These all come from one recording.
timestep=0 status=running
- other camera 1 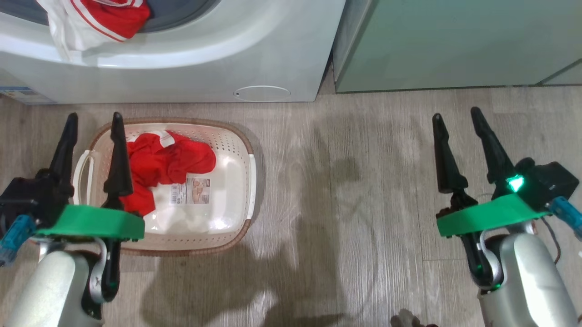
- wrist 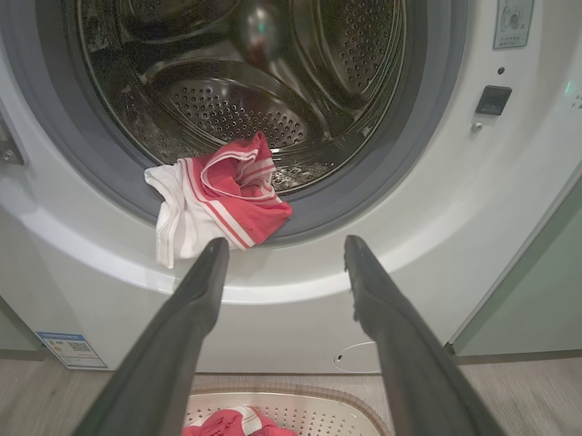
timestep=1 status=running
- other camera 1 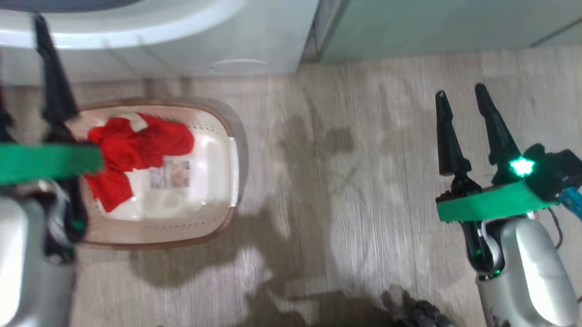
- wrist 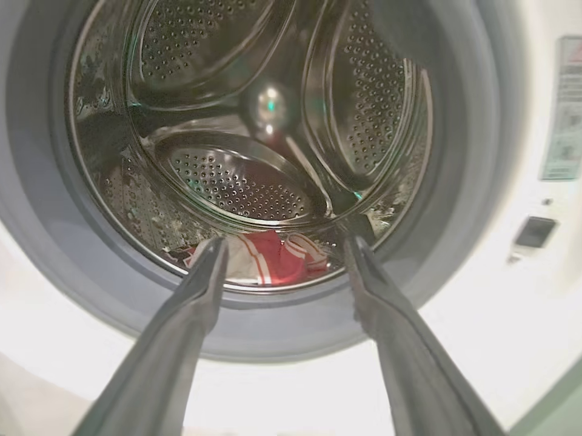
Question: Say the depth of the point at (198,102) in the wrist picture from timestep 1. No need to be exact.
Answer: 50 cm

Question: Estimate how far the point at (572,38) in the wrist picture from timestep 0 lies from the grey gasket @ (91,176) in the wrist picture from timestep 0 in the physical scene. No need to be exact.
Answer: 39 cm

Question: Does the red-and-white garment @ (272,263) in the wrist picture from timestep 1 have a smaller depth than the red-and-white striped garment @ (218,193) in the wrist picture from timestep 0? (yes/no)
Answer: No

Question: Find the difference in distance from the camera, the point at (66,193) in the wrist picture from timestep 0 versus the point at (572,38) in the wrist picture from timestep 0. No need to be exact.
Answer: 10 cm

